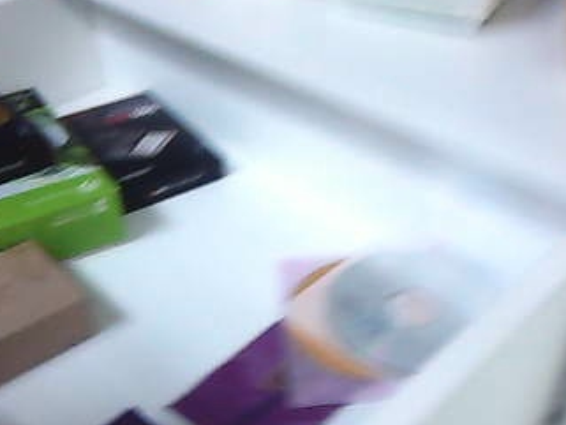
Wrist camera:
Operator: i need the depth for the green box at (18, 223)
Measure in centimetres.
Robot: 56.9 cm
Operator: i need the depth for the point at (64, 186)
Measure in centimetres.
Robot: 59.8 cm
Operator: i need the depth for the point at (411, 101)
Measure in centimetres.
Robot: 48.0 cm
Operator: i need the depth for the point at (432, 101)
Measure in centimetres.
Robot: 47.7 cm
